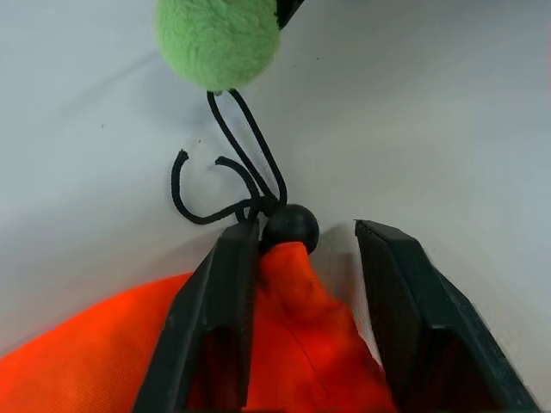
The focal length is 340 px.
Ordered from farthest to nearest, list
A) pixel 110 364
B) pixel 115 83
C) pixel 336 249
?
pixel 115 83 > pixel 336 249 > pixel 110 364

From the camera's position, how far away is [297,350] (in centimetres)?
9.0

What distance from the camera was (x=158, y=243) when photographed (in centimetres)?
10.5

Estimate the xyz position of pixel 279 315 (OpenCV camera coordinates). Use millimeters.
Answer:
(1, 30, 94)

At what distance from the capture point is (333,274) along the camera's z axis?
0.322 feet

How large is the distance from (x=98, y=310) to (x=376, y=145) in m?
0.100

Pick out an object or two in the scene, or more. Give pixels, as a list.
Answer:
- black cord bead (290, 227)
- dark cord (243, 156)

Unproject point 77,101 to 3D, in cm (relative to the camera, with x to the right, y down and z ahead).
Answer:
(-7.3, -4.0, 12.5)

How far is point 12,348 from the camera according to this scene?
84 mm

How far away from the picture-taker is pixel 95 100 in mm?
125

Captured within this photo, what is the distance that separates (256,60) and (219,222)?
49 millimetres

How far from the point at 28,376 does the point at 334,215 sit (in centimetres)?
9.0

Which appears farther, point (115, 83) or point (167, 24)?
point (115, 83)

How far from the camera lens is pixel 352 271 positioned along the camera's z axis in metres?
0.098

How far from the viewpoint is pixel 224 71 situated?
9.0 centimetres

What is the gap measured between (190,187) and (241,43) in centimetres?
4.8

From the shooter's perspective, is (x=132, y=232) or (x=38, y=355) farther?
(x=132, y=232)

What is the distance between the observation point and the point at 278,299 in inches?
3.72
